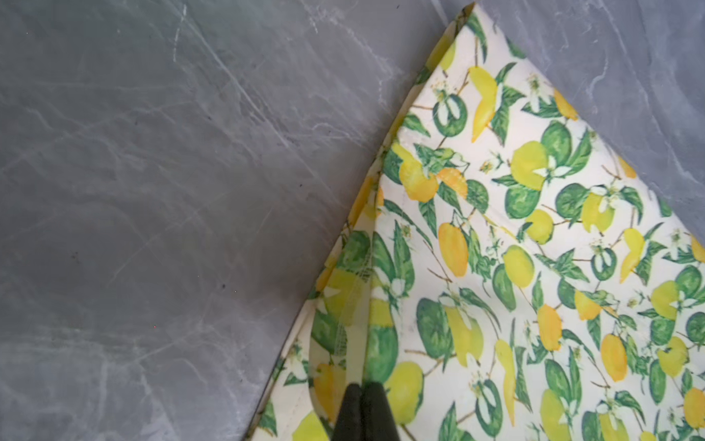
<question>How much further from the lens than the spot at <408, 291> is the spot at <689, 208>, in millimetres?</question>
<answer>123 millimeters.</answer>
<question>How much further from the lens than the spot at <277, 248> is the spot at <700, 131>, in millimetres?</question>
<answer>112 millimeters.</answer>
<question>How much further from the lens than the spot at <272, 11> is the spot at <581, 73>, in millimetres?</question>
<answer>66 millimeters.</answer>
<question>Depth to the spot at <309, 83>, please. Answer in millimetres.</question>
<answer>161 millimeters.</answer>
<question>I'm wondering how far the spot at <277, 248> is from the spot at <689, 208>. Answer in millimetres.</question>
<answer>319 millimeters.</answer>
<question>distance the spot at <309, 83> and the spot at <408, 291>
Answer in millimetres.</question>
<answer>100 millimeters.</answer>
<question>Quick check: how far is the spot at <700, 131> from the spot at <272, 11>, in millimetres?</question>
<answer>343 millimeters.</answer>
